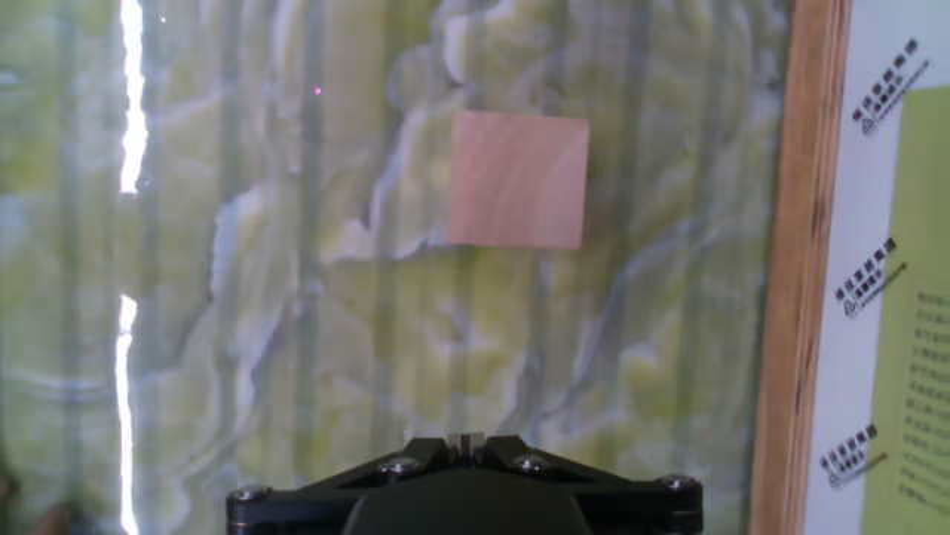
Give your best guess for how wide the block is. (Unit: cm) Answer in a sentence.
It measures about 4.8 cm.
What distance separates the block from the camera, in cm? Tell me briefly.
24.1 cm or so.
